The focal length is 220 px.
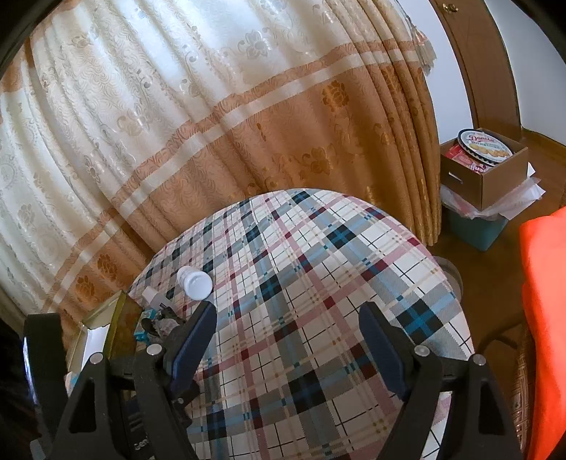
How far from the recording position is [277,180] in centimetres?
49.9

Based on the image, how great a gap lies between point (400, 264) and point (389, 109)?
48.4cm

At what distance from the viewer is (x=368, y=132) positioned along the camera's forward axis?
52.1cm

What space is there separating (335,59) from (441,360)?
59.2 centimetres

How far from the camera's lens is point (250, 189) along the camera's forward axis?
0.501 m

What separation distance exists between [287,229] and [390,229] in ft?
0.394

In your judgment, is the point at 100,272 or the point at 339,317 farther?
the point at 100,272

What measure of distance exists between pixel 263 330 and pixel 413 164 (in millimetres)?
596

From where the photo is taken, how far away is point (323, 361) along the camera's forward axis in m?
0.123

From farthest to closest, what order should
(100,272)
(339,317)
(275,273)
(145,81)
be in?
(100,272)
(145,81)
(275,273)
(339,317)

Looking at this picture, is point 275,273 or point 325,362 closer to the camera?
point 325,362

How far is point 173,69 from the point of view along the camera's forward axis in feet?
1.132

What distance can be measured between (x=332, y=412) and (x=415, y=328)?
70mm

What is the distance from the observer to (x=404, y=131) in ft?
1.585

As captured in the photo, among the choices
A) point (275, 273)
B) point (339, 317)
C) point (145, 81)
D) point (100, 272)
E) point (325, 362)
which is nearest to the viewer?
point (325, 362)

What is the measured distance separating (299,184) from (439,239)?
65.8cm

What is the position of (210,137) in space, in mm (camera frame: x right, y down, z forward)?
(-155, -199, 430)

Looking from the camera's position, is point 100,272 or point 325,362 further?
point 100,272

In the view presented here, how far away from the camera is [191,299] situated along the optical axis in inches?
9.35

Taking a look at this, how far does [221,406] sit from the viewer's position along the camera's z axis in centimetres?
12.8

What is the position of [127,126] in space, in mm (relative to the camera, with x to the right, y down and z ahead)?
(-330, -227, 349)

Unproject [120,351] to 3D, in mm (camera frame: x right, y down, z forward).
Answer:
(-225, 161, 209)

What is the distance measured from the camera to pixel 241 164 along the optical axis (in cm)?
48.0
